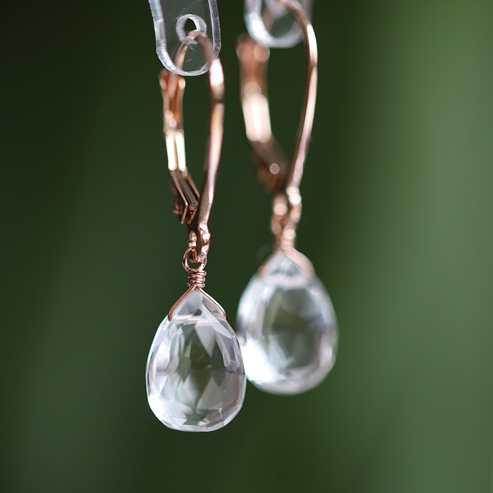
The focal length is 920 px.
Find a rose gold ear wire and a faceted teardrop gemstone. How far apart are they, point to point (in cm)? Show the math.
Rose gold ear wire: pixel (177, 164), depth ~ 7.4 cm
Faceted teardrop gemstone: pixel (286, 325), depth ~ 8.1 cm
Gap in the image plane ~ 1.7 cm
Depth gap = 8.1 - 7.4 = 0.7 cm
Straight-line distance = sqrt(gap in the image plane**2 + depth gap**2) = sqrt(1.7**2 + 0.7**2) = 1.8 cm
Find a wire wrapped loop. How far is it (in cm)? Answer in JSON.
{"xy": [194, 271], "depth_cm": 7.0}
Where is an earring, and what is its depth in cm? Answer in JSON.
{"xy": [196, 317], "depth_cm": 6.9}
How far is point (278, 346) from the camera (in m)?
0.081
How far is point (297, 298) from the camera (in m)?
0.083
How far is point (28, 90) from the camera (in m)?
0.108
